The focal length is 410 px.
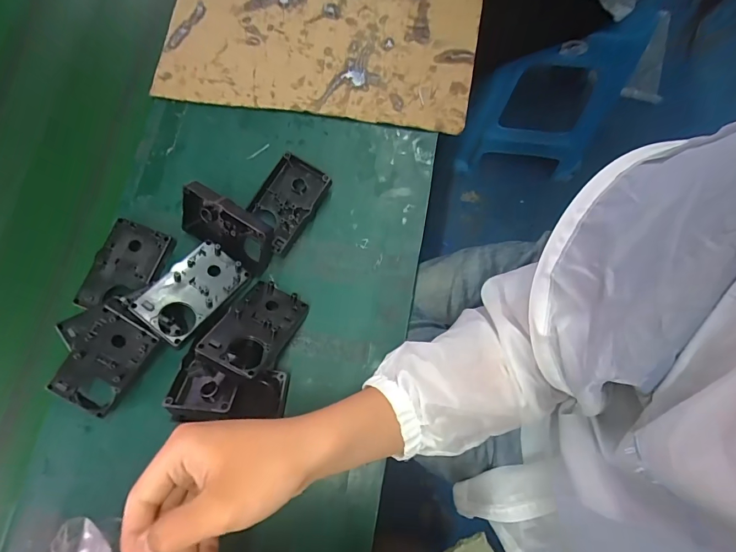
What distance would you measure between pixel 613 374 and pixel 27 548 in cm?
53.5

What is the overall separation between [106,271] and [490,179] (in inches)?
44.88

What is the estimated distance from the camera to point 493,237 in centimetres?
136.0

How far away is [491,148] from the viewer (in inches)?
47.39

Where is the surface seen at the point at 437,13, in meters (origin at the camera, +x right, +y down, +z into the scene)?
(0.093, -0.351, 0.544)

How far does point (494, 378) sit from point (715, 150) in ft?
0.777

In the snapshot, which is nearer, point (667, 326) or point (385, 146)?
point (667, 326)

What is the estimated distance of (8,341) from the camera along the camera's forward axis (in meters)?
0.432

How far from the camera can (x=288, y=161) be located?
0.444m

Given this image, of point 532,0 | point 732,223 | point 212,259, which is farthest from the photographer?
point 532,0

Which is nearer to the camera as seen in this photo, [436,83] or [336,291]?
[336,291]

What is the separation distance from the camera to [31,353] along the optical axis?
0.430 metres

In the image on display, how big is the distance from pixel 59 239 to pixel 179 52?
272 mm

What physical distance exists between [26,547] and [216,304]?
284 millimetres

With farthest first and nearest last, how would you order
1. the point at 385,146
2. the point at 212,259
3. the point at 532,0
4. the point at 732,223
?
the point at 532,0
the point at 385,146
the point at 212,259
the point at 732,223

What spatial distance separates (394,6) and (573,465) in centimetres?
57.2

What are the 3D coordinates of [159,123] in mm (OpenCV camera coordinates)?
(-254, -186, 496)

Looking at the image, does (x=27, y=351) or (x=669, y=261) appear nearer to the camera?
(x=669, y=261)

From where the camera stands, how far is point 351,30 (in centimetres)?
51.6

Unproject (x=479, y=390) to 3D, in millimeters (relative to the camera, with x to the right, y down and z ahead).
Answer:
(101, 104, 369)

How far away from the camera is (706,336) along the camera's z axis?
246 mm

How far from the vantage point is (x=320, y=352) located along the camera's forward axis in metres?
0.421

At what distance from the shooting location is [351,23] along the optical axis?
52.0 cm
